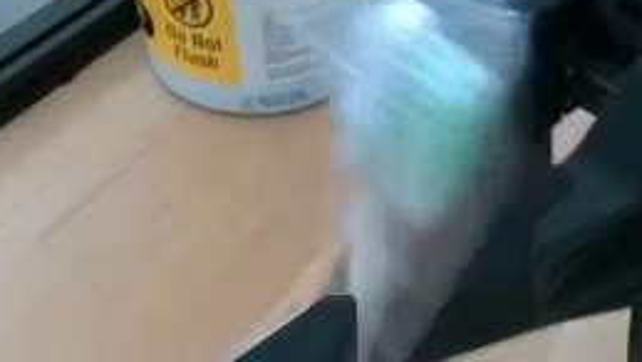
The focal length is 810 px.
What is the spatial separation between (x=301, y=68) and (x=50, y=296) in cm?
13.5

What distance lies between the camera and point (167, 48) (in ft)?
1.167

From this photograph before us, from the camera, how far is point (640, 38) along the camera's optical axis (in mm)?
156

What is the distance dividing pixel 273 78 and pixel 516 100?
198 millimetres

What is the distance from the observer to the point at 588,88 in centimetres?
17.3

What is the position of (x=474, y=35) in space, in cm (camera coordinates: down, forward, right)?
(-2.9, 15.7, 3.1)

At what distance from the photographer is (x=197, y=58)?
1.142 ft

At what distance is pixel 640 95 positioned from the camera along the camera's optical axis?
0.140 metres

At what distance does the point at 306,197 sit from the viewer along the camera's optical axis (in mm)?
331

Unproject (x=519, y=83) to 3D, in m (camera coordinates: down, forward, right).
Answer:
(-0.020, 0.161, 0.041)

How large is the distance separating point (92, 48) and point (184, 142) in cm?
7.8

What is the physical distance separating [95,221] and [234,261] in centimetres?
6.0

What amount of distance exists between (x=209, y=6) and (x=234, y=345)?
0.134 metres

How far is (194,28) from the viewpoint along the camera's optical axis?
1.103 ft

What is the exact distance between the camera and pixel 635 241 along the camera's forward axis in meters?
0.146

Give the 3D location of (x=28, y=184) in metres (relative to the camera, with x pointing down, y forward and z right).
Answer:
(0.002, 0.343, -0.118)

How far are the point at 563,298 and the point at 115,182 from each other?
0.759 ft

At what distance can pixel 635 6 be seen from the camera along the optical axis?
0.513 feet
